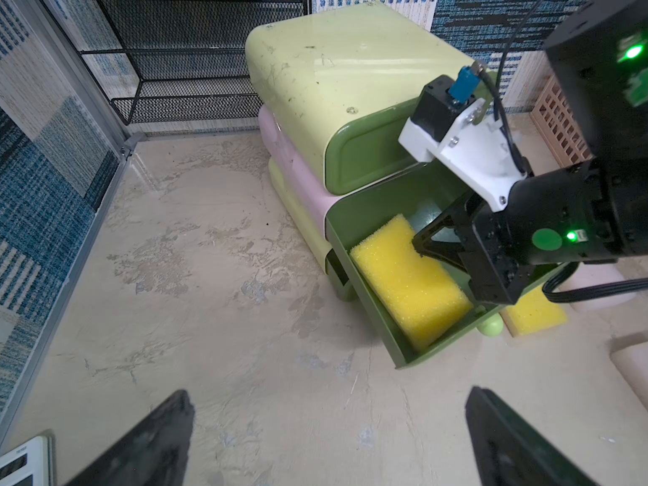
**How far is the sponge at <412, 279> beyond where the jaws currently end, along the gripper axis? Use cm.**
18.2 cm.

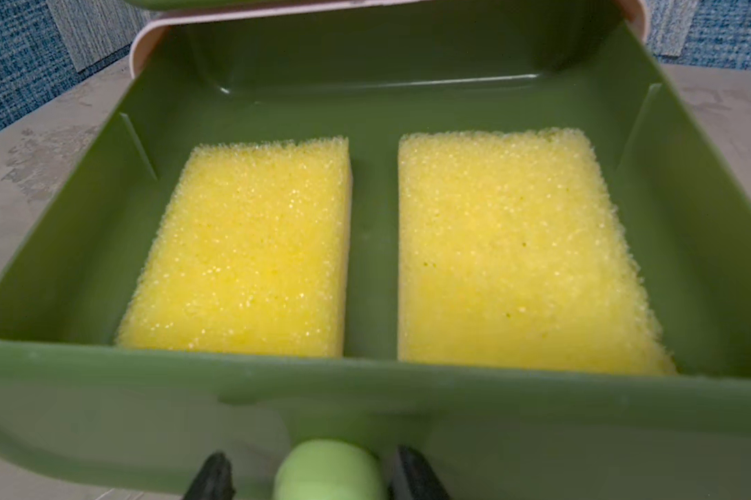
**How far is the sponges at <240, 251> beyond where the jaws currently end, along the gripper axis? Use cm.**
8.2 cm.

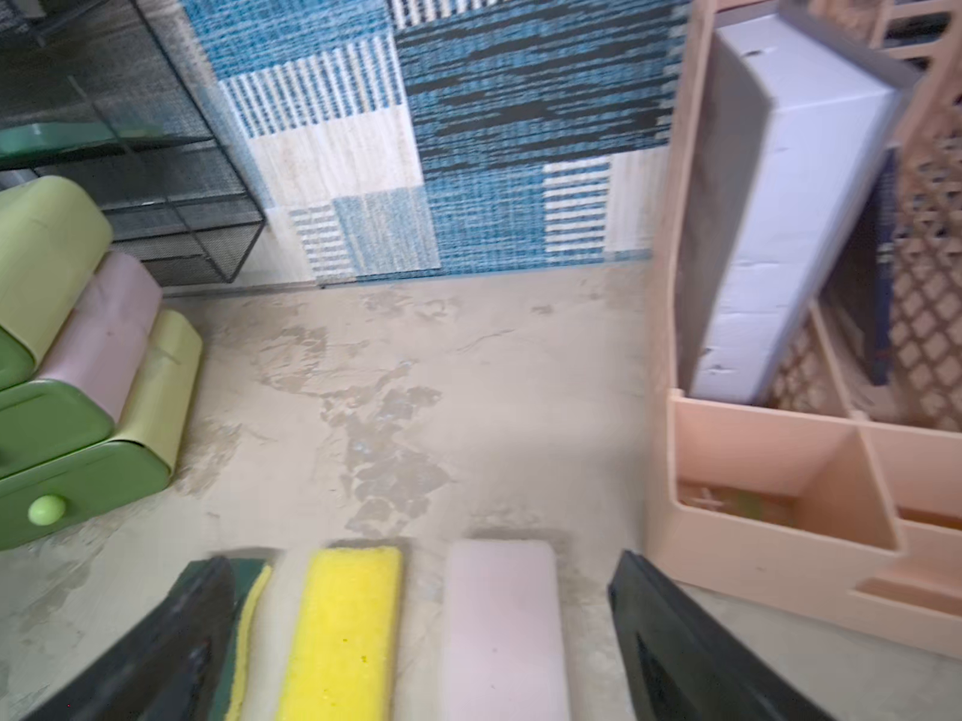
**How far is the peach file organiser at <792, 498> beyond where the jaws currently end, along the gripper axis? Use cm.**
13.2 cm.

